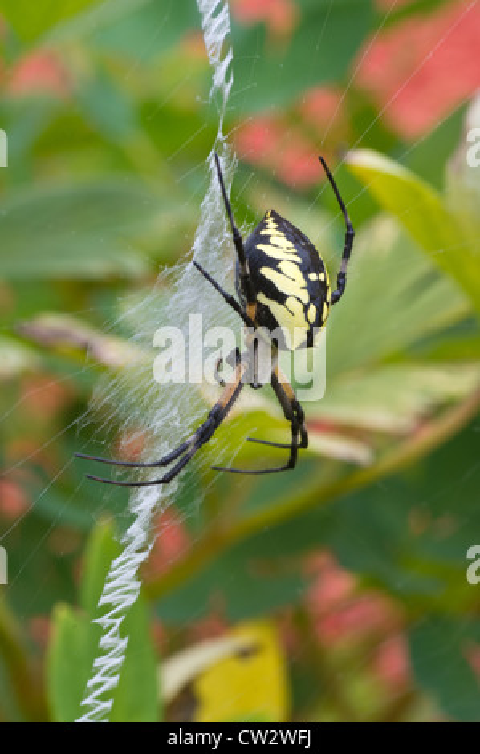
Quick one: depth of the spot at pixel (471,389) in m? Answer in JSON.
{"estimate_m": 0.292}
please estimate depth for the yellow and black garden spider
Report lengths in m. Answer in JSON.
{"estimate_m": 0.273}
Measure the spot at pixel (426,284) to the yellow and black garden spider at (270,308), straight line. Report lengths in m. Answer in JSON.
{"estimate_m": 0.038}
